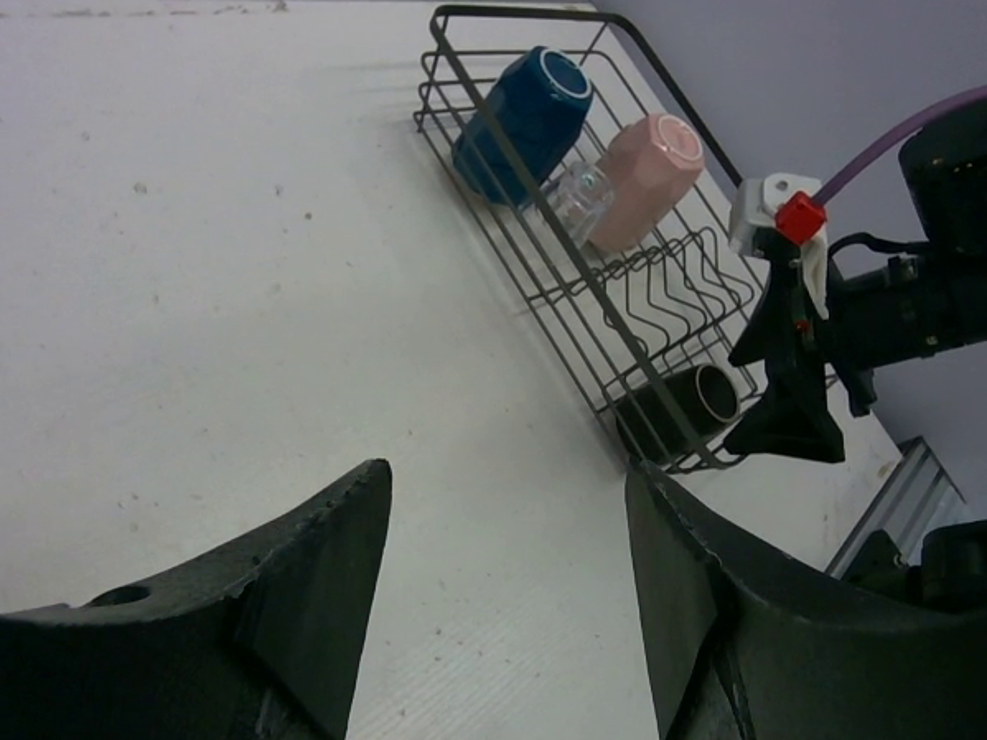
If you had to point to where the pink cup is, would you point left or right of centre? -> Right.
A crop window starts centred on the image; to move it farther from the pink cup, should it slide left or right? -> Left.
